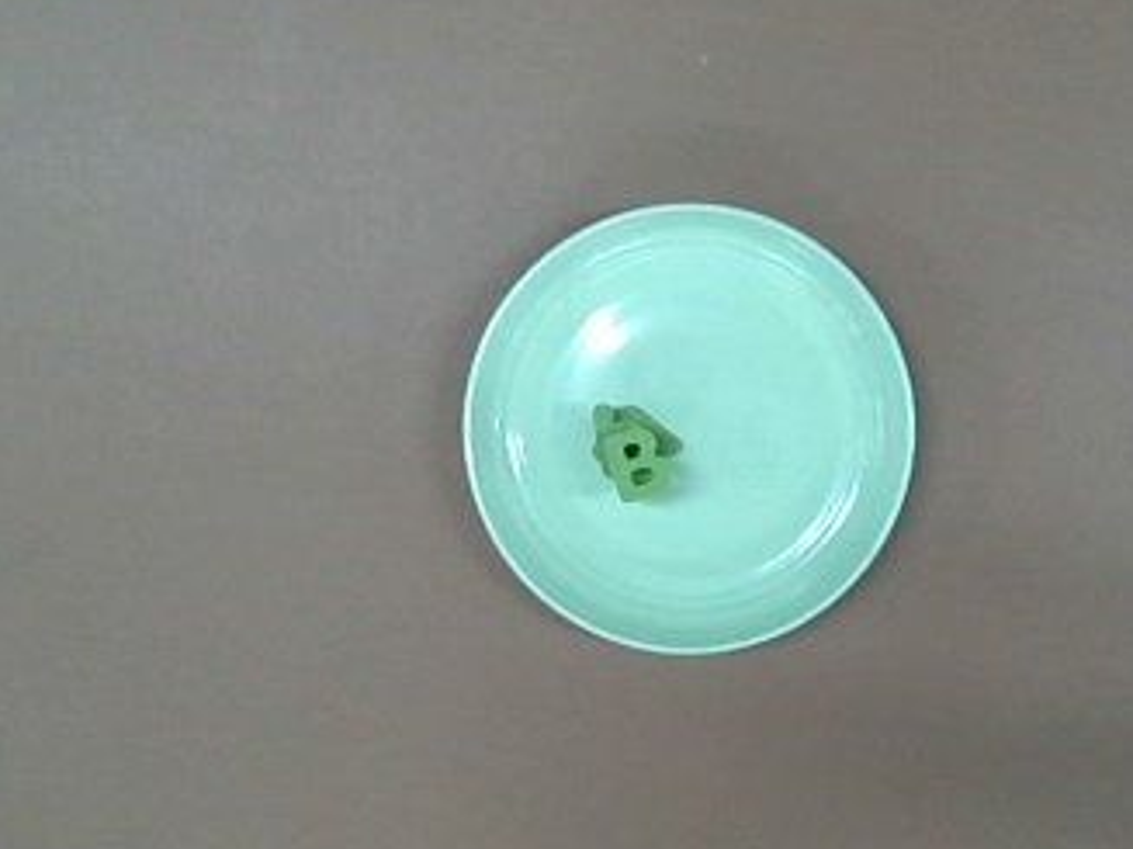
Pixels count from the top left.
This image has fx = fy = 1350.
**Width of the green plate please. [cm]**
Close to 19.9 cm.

